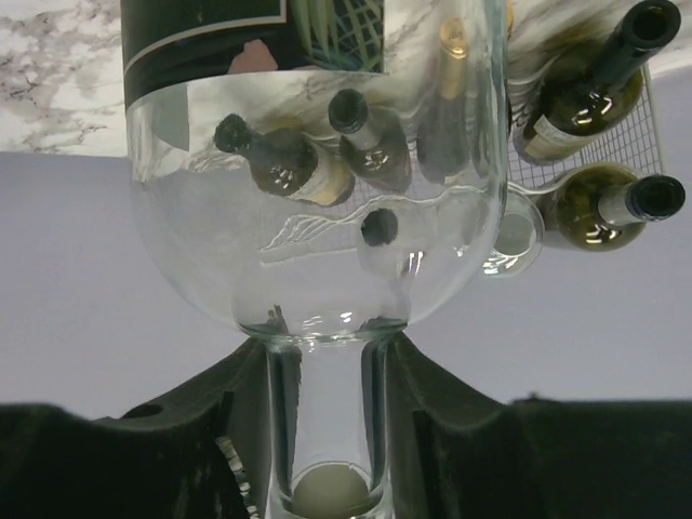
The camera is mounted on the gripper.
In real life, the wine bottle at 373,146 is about 19 millimeters long.
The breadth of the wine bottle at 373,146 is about 12 millimeters.
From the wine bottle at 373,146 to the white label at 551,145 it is 388 millimeters.
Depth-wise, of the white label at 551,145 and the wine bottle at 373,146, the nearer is the wine bottle.
